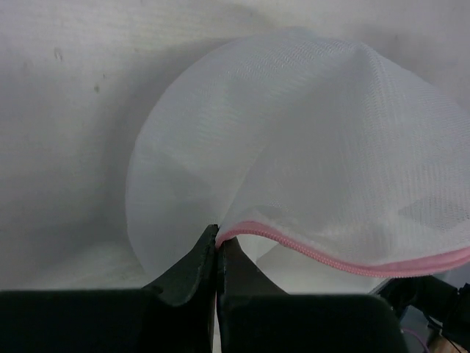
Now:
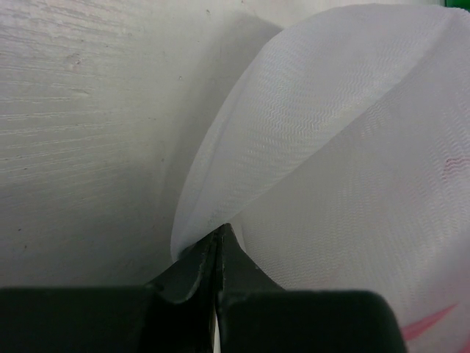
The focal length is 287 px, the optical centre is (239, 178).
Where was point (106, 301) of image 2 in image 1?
on the gripper
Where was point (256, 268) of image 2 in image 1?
on the gripper
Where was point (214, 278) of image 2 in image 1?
on the gripper
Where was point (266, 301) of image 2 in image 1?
on the gripper
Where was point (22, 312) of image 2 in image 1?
on the gripper
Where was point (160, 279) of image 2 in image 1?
on the gripper
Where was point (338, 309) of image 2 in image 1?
on the gripper
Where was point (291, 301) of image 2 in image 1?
on the gripper
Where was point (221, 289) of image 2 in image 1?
on the gripper
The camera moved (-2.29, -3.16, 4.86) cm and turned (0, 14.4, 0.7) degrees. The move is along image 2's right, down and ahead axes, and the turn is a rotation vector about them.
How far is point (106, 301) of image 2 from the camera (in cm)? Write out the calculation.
Match in image 1: it moves with the camera, so can't triangulate
Estimated depth ≈ 3.2 cm
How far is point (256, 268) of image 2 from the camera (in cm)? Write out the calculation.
Match in image 1: it moves with the camera, so can't triangulate
Estimated depth ≈ 9.0 cm
